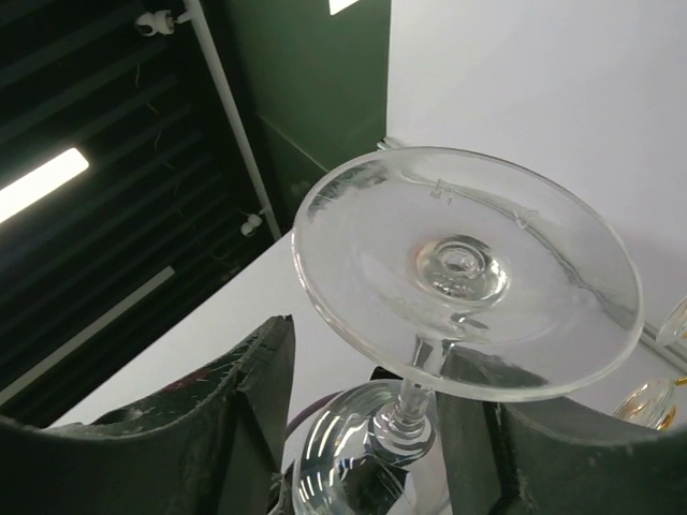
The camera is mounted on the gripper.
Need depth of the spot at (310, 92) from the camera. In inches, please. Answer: Around 59.6 inches.
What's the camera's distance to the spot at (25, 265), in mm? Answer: It's about 1942 millimeters away.
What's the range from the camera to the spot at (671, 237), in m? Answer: About 0.666 meters.
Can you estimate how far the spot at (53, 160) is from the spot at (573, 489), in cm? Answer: My estimate is 199.8 centimeters.
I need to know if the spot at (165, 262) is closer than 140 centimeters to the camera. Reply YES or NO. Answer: NO
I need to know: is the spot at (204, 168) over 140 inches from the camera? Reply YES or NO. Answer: NO
